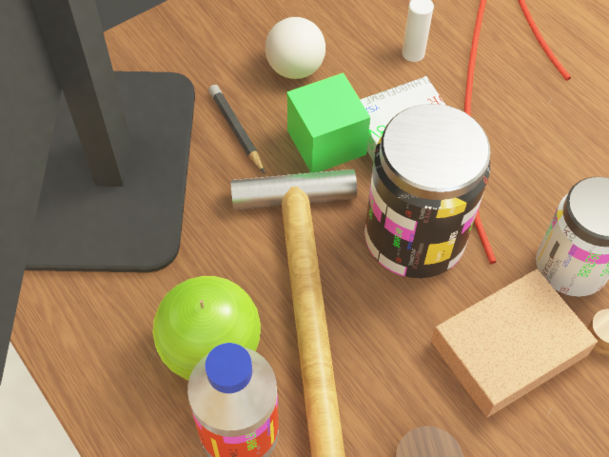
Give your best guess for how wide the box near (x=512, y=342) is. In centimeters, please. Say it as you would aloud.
eleven centimetres
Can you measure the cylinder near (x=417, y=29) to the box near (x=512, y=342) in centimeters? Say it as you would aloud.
thirty-two centimetres
